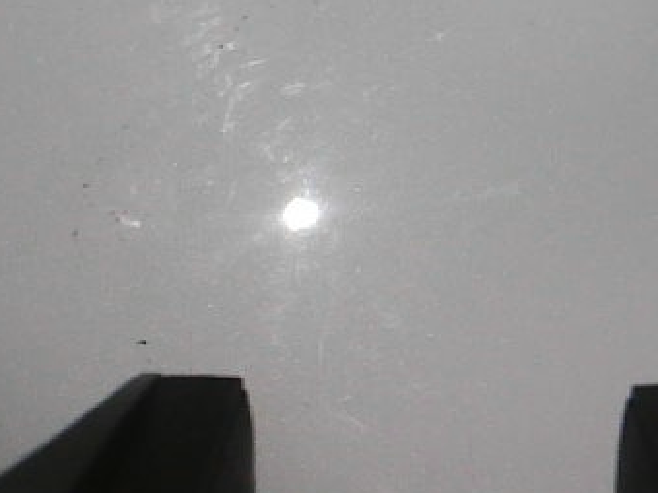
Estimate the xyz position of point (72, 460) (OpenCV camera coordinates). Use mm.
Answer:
(-24, 20, 95)

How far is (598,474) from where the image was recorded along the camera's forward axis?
12.16 inches

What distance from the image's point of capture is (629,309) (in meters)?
0.34

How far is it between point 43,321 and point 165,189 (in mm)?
65

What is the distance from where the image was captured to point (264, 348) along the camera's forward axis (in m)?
0.34

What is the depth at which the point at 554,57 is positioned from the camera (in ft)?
1.28

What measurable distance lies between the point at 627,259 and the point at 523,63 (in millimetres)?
98

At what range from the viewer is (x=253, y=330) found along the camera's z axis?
0.34m

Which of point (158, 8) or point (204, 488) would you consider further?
point (158, 8)

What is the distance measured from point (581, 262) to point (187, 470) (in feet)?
0.89

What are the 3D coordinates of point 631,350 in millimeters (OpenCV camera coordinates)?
(107, 37, 328)

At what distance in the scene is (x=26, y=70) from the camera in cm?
40.7

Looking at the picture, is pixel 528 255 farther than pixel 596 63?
No

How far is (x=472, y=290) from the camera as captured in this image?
34.4 cm

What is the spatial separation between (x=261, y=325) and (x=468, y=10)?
0.546 ft

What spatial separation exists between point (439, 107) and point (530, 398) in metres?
0.13

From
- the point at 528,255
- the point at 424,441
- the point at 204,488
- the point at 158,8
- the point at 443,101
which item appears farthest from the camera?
the point at 158,8

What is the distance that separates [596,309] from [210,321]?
13.9cm

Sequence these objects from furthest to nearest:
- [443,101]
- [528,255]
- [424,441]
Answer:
[443,101] → [528,255] → [424,441]

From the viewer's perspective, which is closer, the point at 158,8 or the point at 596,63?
the point at 596,63

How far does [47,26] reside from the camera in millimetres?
417

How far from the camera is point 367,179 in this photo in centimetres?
37.0

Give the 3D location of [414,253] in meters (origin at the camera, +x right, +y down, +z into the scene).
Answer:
(0.032, 0.003, 0.353)
